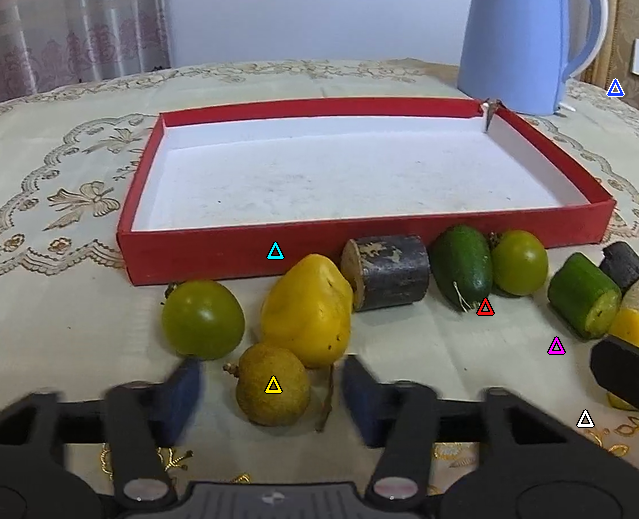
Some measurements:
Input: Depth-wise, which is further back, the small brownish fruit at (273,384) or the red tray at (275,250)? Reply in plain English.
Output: The red tray is the more distant one.
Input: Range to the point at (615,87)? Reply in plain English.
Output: Depth: 80.1 cm.
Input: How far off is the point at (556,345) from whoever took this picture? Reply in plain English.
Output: 19.0 cm.
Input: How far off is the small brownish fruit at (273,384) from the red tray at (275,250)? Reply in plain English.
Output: Looks like 8.3 cm.
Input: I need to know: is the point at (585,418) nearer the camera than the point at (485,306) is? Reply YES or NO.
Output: YES.
